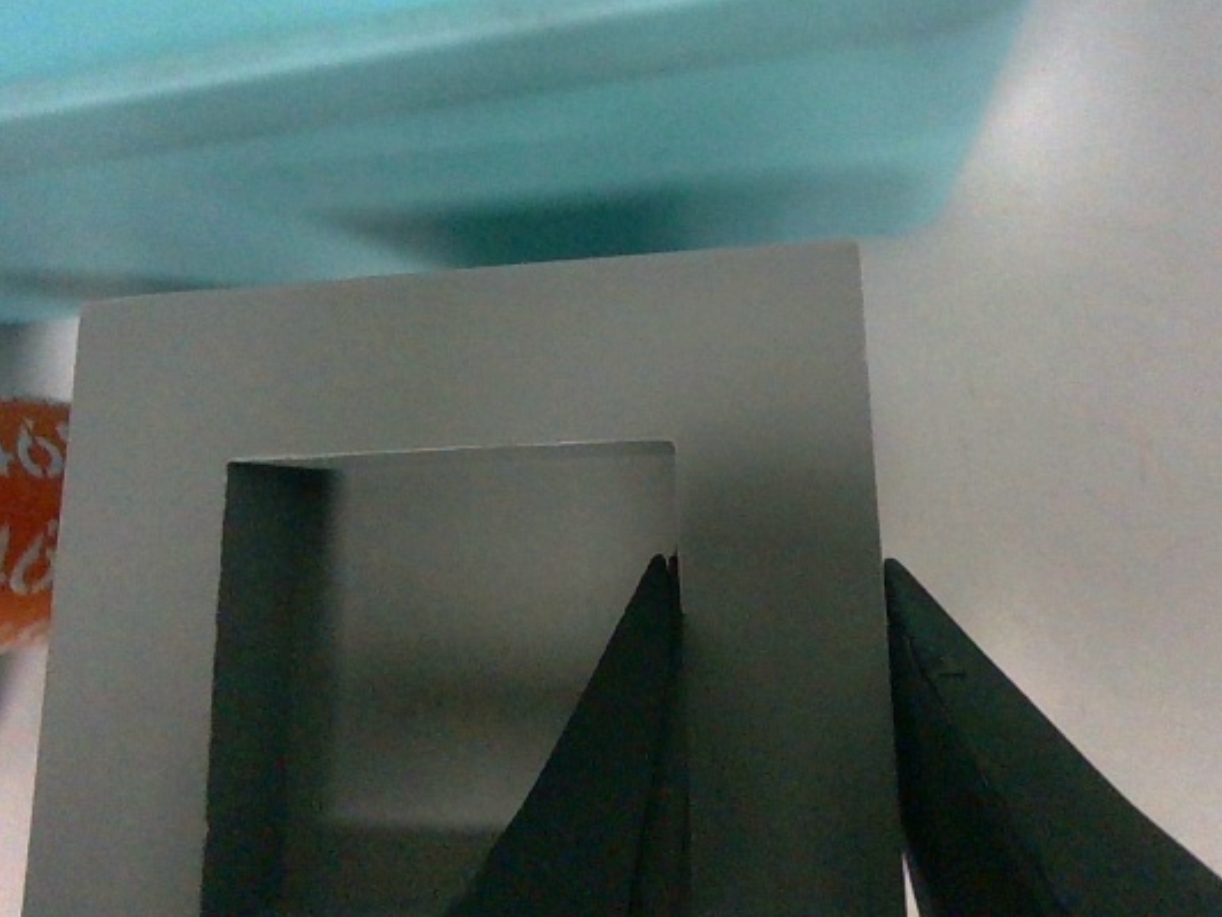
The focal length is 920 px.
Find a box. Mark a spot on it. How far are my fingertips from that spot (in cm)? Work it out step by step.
Where the fingertips would meet: pixel (736, 582), depth ≈ 10.0 cm
Box: pixel (368, 509), depth ≈ 11.0 cm
Forward = object depth - fingertip depth = 11.0 - 10.0 = 1.0 cm
Right of the fingertips ≈ -4.4 cm
Down from the fingertips ≈ -0.7 cm
Distance = sqrt(forward^2 + right^2 + down^2) = sqrt(1.0^2 + (-4.4)^2 + (-0.7)^2) = 4.6 cm
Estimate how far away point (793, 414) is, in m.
0.091
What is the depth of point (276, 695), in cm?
10.4
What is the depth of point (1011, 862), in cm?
6.3
